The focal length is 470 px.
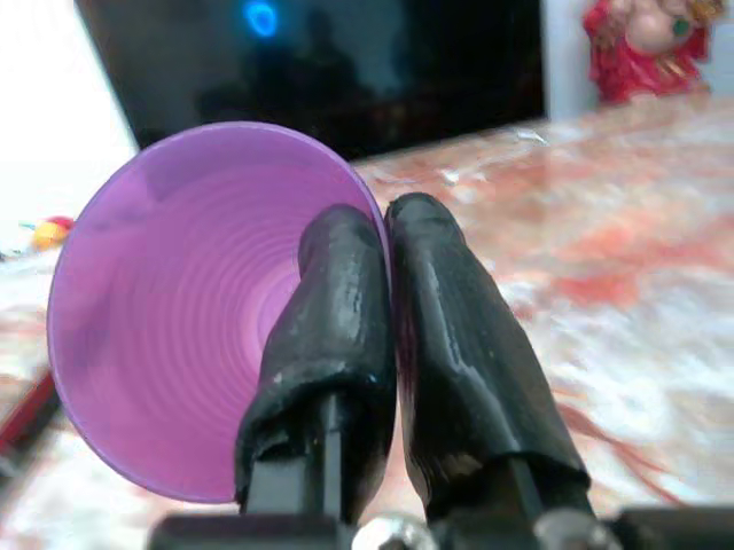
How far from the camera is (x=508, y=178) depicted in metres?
0.63

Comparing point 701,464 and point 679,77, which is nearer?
point 701,464

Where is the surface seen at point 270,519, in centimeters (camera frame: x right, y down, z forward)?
(-1.0, 2.7, 4.9)

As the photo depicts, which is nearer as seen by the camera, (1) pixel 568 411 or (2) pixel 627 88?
(1) pixel 568 411

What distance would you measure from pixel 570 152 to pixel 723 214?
280 mm

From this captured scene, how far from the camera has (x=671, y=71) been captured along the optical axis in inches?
44.95

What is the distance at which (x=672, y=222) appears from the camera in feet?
1.41

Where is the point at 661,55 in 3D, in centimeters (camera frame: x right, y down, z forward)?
(72.1, -52.1, 112.4)

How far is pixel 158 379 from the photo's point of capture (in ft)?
0.38

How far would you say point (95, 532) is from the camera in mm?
248

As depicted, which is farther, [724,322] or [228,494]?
[724,322]

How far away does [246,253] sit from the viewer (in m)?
0.14

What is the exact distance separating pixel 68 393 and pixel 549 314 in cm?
31.7

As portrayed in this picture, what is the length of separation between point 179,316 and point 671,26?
1.36 metres

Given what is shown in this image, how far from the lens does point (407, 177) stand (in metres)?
0.72

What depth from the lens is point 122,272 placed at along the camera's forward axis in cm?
11.4

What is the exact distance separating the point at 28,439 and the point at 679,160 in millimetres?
714

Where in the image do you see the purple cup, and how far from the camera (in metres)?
[196, 311], 0.132 metres
